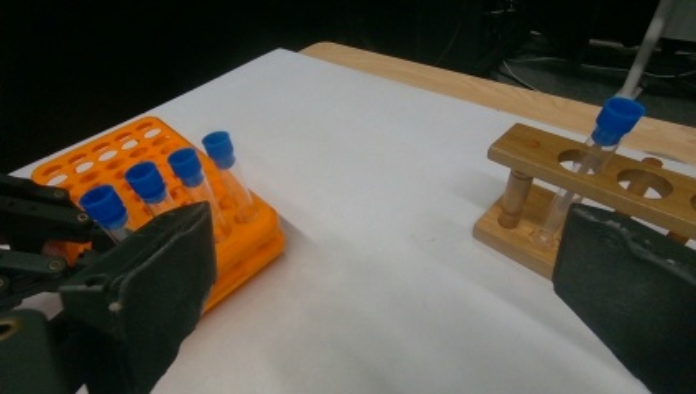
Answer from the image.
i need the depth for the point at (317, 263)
Roughly 27.6 centimeters.

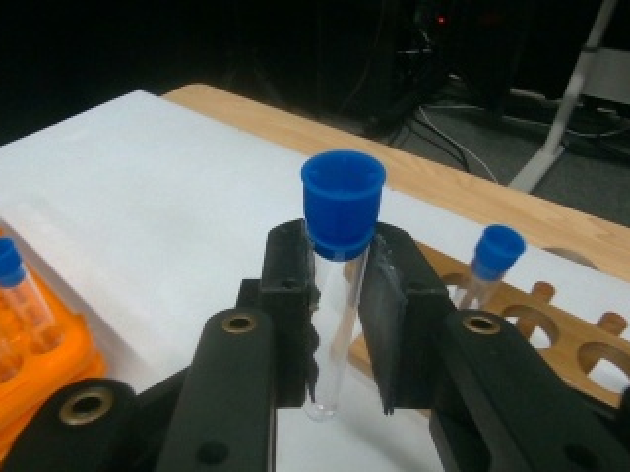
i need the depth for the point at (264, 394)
Roughly 5.5 centimeters.

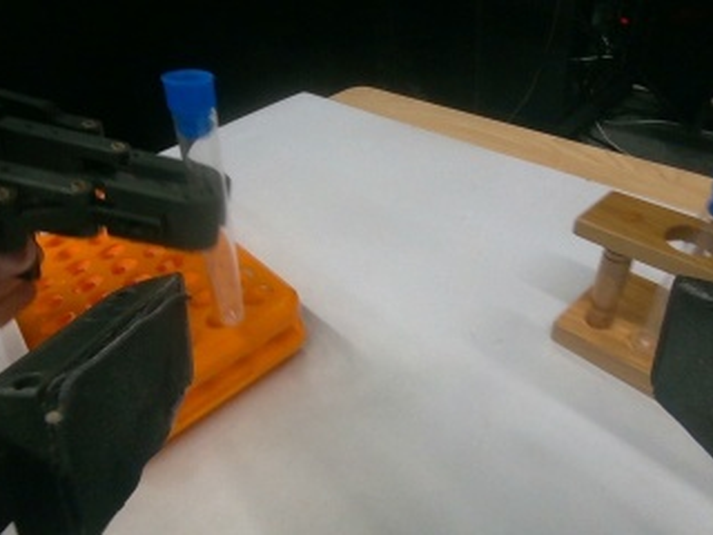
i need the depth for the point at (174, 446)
Roughly 25.8 centimeters.

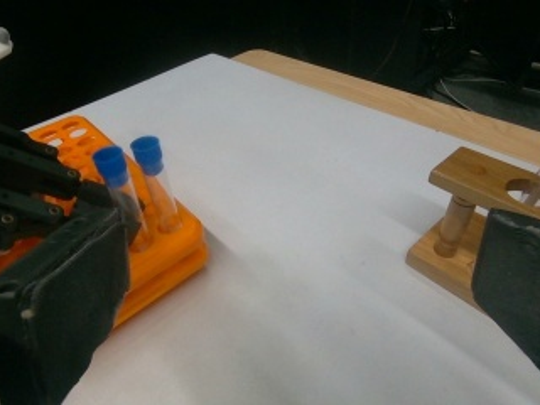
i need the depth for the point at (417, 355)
Roughly 21.8 centimeters.

